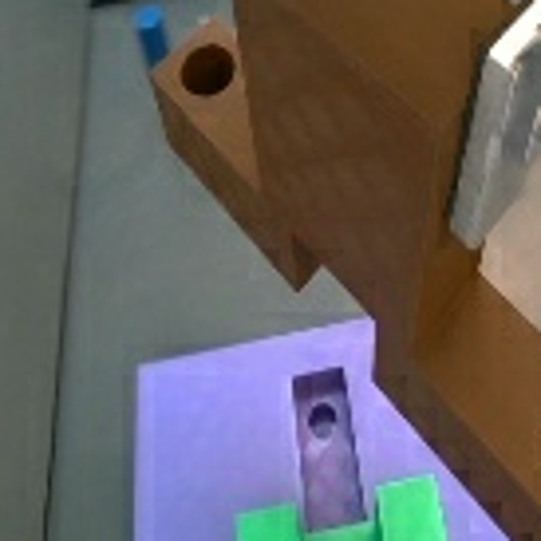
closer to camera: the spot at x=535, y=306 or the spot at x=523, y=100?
the spot at x=523, y=100
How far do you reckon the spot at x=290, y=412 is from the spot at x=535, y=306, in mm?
around 205mm
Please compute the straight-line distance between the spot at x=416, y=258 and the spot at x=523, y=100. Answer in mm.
around 45mm
